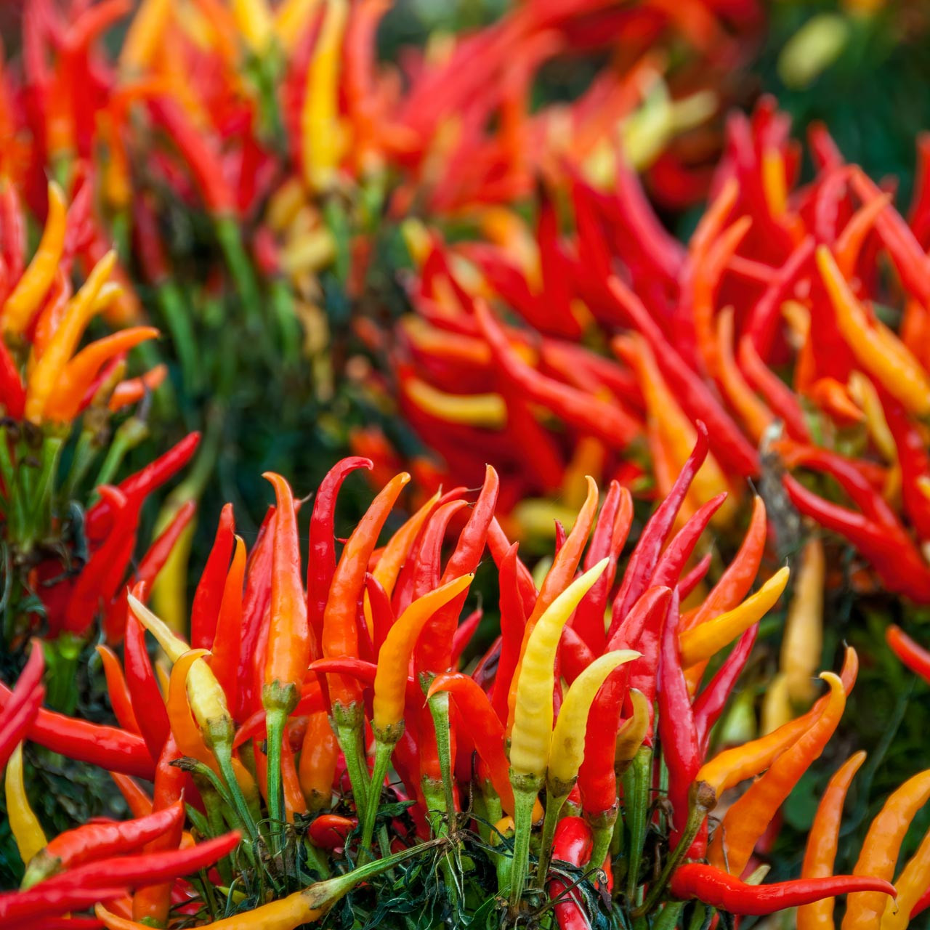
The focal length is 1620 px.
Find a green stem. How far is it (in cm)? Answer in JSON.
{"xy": [636, 811], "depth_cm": 39.8}
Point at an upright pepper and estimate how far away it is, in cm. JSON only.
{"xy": [284, 634], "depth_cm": 40.1}
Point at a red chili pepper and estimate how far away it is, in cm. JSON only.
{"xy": [677, 726], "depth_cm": 40.7}
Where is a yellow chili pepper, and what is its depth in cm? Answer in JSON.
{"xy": [398, 686], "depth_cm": 38.7}
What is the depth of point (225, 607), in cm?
40.6
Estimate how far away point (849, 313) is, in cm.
50.0
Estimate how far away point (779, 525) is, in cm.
50.7
